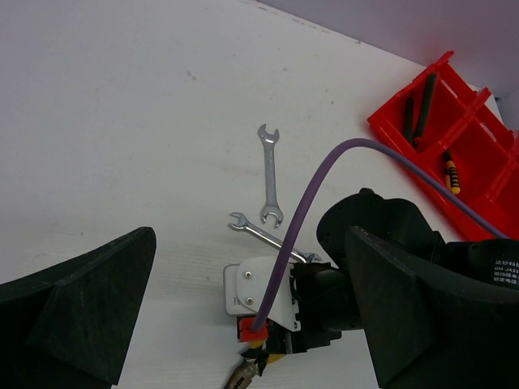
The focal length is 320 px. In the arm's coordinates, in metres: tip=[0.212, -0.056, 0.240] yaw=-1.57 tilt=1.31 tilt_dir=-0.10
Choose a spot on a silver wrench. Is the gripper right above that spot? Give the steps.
Silver wrench: pixel (242, 224)
Where the gripper would land: (181, 294)
Error right in the image ~ 0.071 m
Error up in the image ~ 0.093 m
Image right, in the arm's axes = (cos(yaw), sin(yaw)) = (cos(-1.57), sin(-1.57)) = (0.001, -1.000)
Image up, in the arm's axes = (-sin(yaw), cos(yaw)) = (1.000, 0.001)
Move = error right * image right + error up * image up = 0.071 * (0.001, -1.000) + 0.093 * (1.000, 0.001) = (0.093, -0.071) m
New position = tip + move = (0.212, -0.056) + (0.093, -0.071) = (0.305, -0.127) m
Distance to move = sqrt(0.093**2 + (-0.071)**2) = 0.117 m
Lined up (within 0.02 m)? 0.117 >= 0.02, so no
